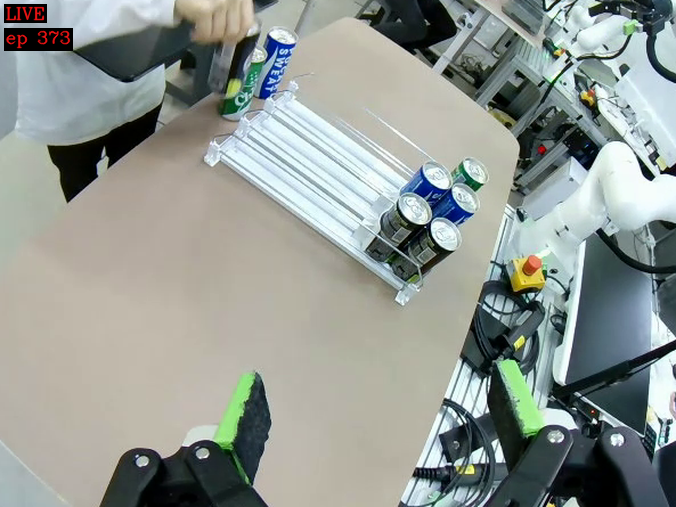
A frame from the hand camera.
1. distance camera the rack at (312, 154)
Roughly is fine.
approx. 0.69 m
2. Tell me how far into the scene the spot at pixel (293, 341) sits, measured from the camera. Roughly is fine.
approx. 0.53 m
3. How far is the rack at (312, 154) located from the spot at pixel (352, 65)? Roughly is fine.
approx. 0.34 m
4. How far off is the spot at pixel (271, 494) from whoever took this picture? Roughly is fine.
approx. 0.42 m
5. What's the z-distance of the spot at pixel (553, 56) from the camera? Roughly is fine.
approx. 2.21 m
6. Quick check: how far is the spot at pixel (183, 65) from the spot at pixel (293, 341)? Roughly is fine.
approx. 1.81 m
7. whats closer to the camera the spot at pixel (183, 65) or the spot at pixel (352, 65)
the spot at pixel (352, 65)
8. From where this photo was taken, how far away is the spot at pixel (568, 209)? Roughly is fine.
approx. 0.88 m
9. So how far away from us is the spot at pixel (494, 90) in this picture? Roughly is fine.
approx. 2.09 m
